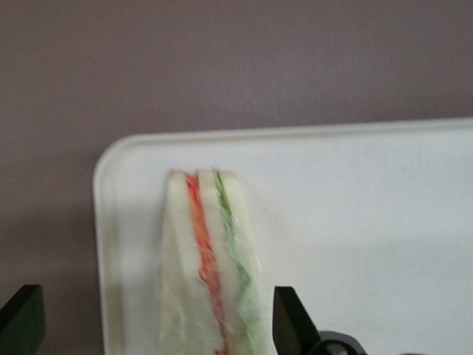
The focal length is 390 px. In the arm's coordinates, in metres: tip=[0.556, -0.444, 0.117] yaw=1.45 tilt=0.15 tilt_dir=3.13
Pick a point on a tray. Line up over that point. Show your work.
Tray: at (389, 223)
Spot straight below the gripper: (169, 260)
Offset right in the image ≈ 0.152 m
Offset up in the image ≈ 0.007 m
Image right, in the arm's axes = (cos(yaw), sin(yaw)) = (cos(1.45), sin(1.45)) = (0.121, 0.993)
Image up, in the arm's axes = (-sin(yaw), cos(yaw)) = (-0.993, 0.121)
Move = offset right × image right + offset up × image up = 0.152 × (0.121, 0.993) + 0.007 × (-0.993, 0.121) = (0.011, 0.152) m
New position = tip + move = (0.556, -0.444) + (0.011, 0.152) = (0.567, -0.292) m
Distance to move = √(0.011² + 0.152²) = 0.152 m
Lined up before the move (within 0.02 m)? 0.152 ≥ 0.02, so no
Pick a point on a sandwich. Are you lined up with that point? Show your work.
Sandwich: at (208, 294)
Spot straight below the gripper: (169, 260)
Offset right in the image ≈ 0.021 m
Offset up in the image ≈ -0.013 m
Image right, in the arm's axes = (cos(yaw), sin(yaw)) = (cos(1.45), sin(1.45)) = (0.121, 0.993)
Image up, in the arm's axes = (-sin(yaw), cos(yaw)) = (-0.993, 0.121)
Move = offset right × image right + offset up × image up = 0.021 × (0.121, 0.993) + (-0.013) × (-0.993, 0.121) = (0.015, 0.019) m
New position = tip + move = (0.556, -0.444) + (0.015, 0.019) = (0.571, -0.425) m
Distance to move = √(0.015² + 0.019²) = 0.024 m
Lined up (within 0.02 m)? 0.024 ≥ 0.02, so no
